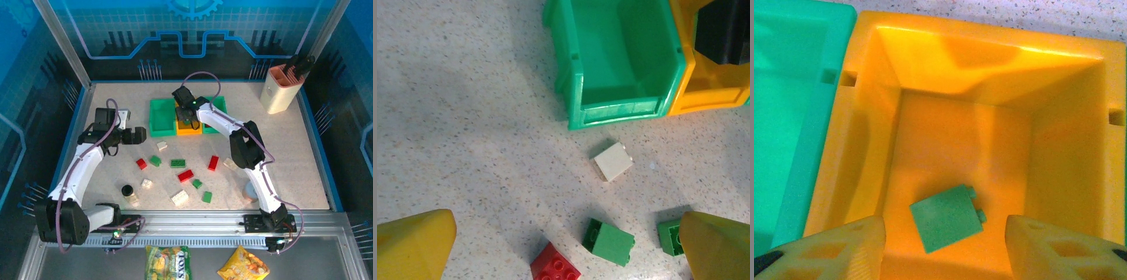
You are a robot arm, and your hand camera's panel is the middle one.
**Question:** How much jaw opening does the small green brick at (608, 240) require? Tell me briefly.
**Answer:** Just about 32 mm.

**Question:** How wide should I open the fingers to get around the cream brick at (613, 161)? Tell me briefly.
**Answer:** It's about 41 mm across.

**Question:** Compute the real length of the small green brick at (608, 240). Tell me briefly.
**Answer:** It comes to about 49 mm.

